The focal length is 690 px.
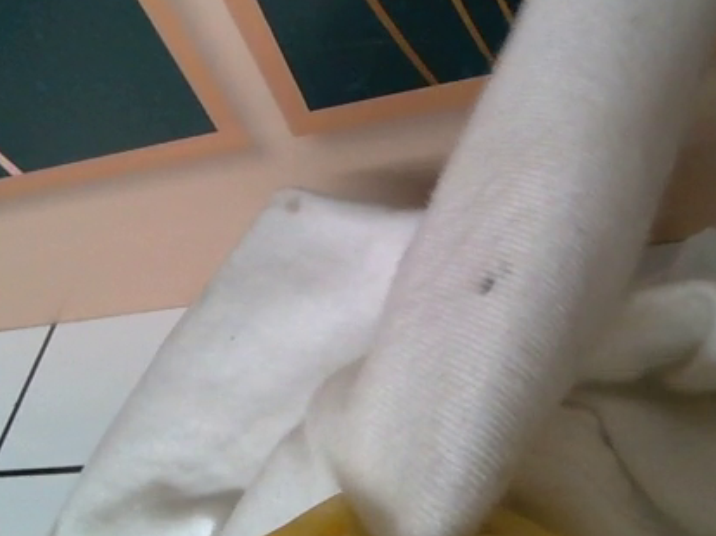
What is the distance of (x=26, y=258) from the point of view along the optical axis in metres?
0.380

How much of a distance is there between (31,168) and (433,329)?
0.307 m

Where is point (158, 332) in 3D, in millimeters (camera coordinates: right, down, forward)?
(-113, 37, 393)

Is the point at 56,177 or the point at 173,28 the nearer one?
the point at 173,28

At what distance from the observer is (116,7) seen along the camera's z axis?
0.257m

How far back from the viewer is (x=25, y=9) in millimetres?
262

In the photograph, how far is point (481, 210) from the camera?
0.234 feet

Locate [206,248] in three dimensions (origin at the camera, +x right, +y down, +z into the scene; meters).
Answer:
(-0.077, -0.010, 0.355)

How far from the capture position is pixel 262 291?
0.217 metres

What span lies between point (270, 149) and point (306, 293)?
111 millimetres

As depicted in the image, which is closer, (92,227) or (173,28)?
(173,28)

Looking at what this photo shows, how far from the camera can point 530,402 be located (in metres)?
0.064

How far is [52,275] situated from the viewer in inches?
15.35

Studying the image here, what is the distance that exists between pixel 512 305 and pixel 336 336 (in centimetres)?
13.7

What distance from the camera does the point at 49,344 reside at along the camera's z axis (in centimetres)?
42.0

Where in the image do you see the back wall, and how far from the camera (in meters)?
[45, 230], 0.361 meters

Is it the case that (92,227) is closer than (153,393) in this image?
No

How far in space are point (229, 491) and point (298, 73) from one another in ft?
0.523
